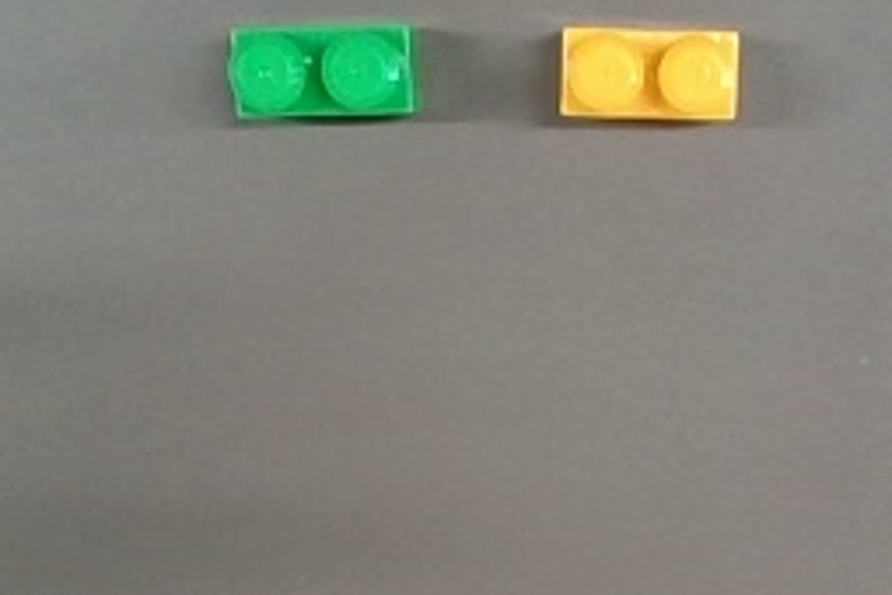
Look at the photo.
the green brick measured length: 63 millimeters
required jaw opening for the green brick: 30 millimeters
